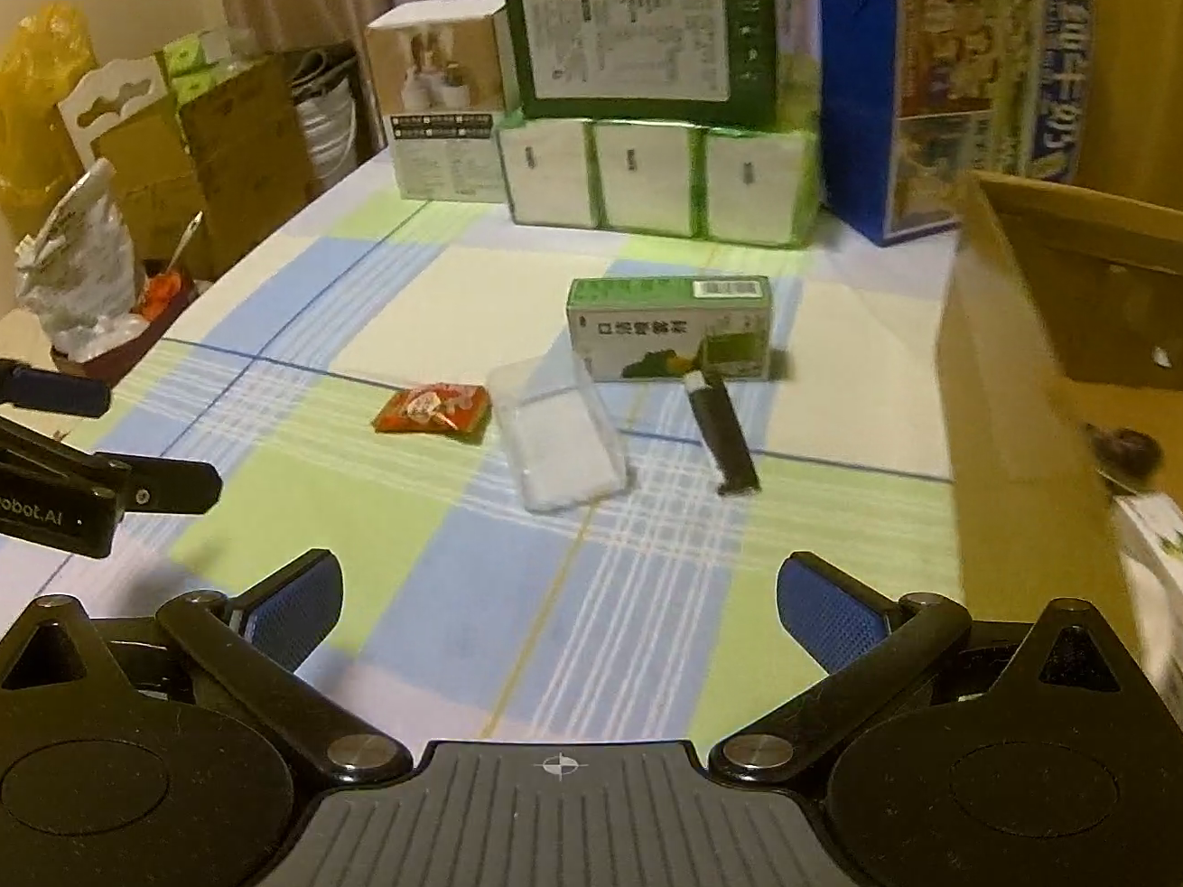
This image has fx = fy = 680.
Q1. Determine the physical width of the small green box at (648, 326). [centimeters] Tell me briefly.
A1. About 6.0 cm.

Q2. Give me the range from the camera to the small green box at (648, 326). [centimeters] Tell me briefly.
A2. Its depth is about 38.2 cm.

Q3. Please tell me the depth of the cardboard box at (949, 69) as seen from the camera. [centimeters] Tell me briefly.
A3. I'd estimate 40.8 cm.

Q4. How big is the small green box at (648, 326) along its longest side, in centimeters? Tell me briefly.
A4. 11.6 cm, roughly.

